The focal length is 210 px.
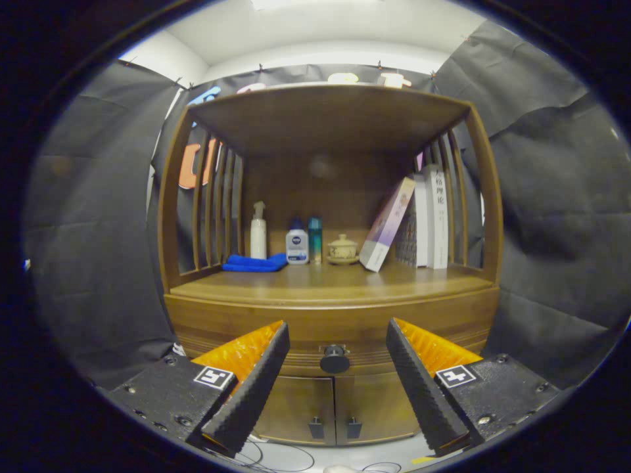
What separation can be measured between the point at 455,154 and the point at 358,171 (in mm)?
321

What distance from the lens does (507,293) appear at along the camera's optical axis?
59.6 cm

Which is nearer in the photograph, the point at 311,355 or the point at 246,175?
the point at 311,355

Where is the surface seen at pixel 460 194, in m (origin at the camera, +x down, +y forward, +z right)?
(-0.101, 0.351, 0.293)

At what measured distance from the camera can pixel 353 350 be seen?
256mm

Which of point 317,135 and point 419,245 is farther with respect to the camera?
point 317,135

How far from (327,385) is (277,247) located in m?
0.467

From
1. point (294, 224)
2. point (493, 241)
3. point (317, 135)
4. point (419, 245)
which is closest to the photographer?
point (493, 241)

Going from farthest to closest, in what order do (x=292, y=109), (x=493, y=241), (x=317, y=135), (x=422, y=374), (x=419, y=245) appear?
(x=317, y=135) > (x=419, y=245) > (x=292, y=109) > (x=493, y=241) > (x=422, y=374)

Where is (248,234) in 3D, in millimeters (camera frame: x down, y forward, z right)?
(-9, 641, -210)

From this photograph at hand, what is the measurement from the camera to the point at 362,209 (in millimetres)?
623

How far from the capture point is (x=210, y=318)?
0.885 ft

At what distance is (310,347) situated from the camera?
0.854 ft

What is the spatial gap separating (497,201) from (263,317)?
0.412m

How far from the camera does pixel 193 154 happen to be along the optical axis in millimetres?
968

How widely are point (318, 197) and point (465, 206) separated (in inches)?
16.32

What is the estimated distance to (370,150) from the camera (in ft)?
1.926

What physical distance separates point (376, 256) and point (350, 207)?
0.249m

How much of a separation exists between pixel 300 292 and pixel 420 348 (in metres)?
0.238

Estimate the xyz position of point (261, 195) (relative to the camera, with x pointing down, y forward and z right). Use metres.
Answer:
(-0.146, 0.638, -0.172)

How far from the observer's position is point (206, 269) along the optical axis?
0.417 metres

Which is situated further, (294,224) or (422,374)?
(294,224)

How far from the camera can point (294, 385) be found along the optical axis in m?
0.258
